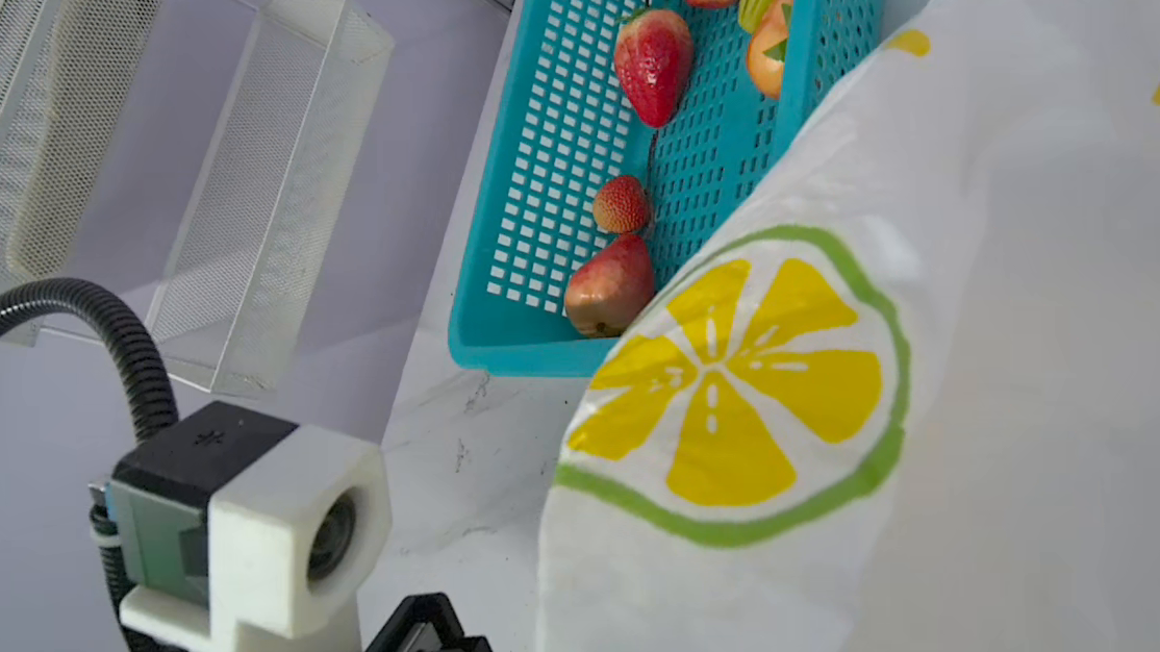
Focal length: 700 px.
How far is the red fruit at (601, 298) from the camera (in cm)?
44.4
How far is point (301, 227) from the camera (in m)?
0.59
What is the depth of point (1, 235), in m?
0.48
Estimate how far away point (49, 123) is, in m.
0.48
